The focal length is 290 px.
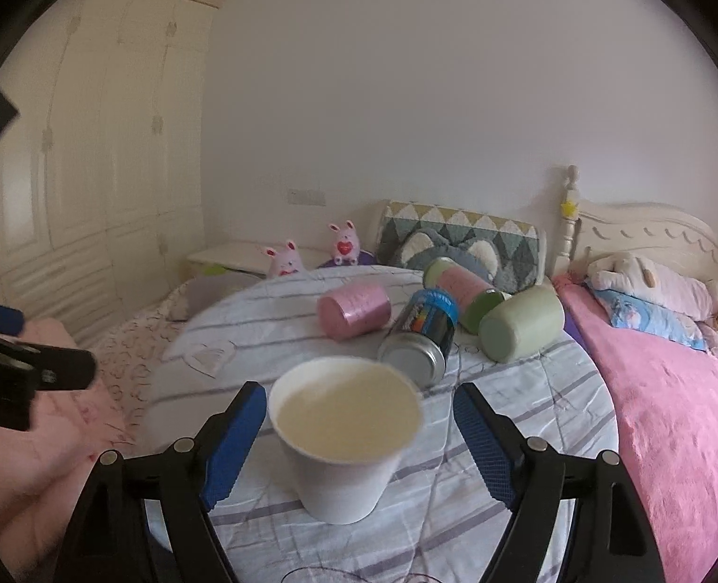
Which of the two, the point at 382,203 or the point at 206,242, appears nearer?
the point at 382,203

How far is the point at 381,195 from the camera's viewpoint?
1379 mm

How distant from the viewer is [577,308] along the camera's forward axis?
818 millimetres

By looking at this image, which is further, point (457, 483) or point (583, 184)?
point (583, 184)

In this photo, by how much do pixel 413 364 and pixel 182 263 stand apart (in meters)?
2.089

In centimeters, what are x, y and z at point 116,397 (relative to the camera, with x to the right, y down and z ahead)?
(-82.4, 34.3, 67.7)

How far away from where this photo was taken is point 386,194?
136.4cm

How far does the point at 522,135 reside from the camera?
0.994 metres

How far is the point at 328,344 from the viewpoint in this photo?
32.2cm

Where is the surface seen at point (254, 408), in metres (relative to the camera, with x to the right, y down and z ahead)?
(-0.040, 0.044, 0.098)

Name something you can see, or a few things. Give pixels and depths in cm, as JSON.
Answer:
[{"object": "green cup", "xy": [522, 322], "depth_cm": 28.1}, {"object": "pink cup", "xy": [354, 310], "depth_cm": 31.8}, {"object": "striped quilt", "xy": [450, 510], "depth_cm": 13.9}, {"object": "can", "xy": [423, 336], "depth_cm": 23.9}, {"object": "pink-and-green bottle", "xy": [458, 285], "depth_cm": 36.8}]

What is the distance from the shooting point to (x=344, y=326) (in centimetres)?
31.5

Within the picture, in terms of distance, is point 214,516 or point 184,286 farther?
point 184,286

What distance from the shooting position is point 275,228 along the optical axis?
170.7cm

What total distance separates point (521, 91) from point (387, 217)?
2.907ft

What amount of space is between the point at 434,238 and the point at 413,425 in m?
0.999

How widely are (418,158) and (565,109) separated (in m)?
0.766

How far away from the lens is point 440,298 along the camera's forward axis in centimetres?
31.1
